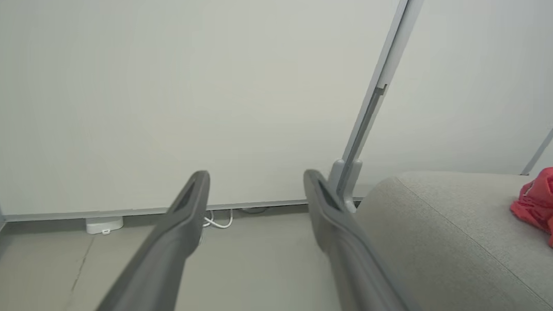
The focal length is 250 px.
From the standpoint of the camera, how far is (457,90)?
0.883 m

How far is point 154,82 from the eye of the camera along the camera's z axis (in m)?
0.547

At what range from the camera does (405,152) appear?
0.958 metres

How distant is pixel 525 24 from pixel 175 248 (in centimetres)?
123.1

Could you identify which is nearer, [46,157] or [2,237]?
[46,157]

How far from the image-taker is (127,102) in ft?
1.786

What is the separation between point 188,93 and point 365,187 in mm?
736

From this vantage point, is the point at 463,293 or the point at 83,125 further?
the point at 83,125

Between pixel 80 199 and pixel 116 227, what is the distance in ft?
0.435

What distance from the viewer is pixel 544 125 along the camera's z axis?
1.157 meters

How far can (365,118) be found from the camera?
0.821 meters

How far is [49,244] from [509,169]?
72.52 inches

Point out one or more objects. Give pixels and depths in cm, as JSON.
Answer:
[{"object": "pale wall panels", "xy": [141, 84], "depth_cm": 54.0}]

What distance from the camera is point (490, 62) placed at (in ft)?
2.839

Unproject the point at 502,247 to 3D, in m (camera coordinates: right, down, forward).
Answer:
(0.363, 0.148, 0.404)

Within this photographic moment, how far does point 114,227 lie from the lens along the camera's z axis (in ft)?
2.267

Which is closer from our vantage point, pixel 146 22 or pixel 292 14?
pixel 146 22

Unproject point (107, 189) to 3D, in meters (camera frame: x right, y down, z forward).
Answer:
(-0.434, 0.088, 0.622)
